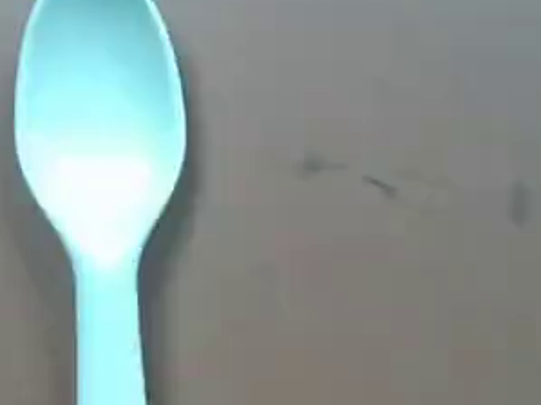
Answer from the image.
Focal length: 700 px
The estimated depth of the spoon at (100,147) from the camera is 13.7 cm.
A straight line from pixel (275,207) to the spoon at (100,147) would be 3.7 cm long.
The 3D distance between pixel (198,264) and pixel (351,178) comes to 3.5 cm.
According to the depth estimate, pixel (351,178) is 14.5 cm from the camera.
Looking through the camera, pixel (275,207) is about 14.4 cm away.
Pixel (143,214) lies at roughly 13.7 cm from the camera.
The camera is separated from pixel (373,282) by 14.6 cm.
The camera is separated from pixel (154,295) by 14.2 cm.
